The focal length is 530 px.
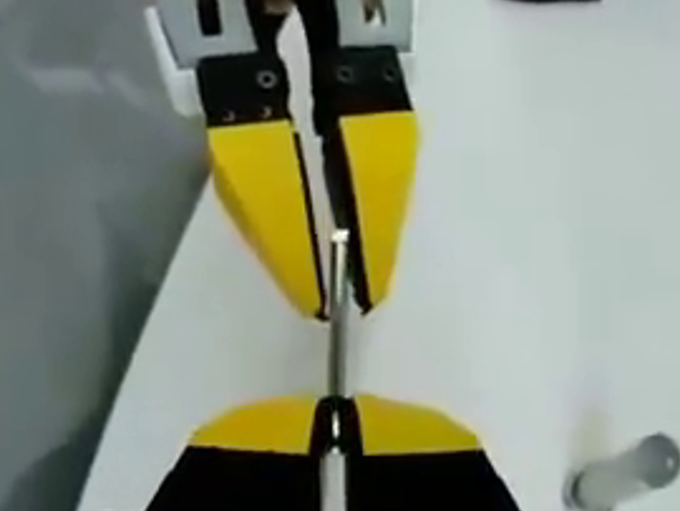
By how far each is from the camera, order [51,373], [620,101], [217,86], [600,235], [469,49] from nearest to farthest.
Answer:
[217,86]
[51,373]
[600,235]
[620,101]
[469,49]

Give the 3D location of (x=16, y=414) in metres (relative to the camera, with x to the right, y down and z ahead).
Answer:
(-0.160, 0.088, 0.227)

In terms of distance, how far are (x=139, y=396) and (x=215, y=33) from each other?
174mm

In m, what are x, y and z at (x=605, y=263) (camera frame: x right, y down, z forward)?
(0.140, 0.008, 0.259)

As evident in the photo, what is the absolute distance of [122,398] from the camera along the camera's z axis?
0.762 ft

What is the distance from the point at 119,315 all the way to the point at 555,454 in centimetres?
23.2

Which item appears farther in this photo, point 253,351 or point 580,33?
point 580,33

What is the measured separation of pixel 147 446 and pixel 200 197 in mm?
146

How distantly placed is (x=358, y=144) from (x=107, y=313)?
0.666ft

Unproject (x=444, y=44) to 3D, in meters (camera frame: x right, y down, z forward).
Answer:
(0.080, -0.157, 0.373)

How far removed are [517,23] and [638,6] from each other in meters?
0.140

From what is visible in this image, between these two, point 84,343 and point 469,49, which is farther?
point 469,49

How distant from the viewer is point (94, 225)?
0.870 feet

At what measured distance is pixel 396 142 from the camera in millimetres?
132

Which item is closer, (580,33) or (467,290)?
(467,290)

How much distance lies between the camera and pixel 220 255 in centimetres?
27.7

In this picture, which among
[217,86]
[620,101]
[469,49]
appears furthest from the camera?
[469,49]

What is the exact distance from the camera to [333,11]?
0.142 metres

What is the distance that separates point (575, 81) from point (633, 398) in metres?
0.229

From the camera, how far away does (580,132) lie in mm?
312

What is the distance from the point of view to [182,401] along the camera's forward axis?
23.2 centimetres

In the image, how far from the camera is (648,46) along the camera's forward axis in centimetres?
36.2

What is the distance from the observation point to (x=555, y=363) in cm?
23.2
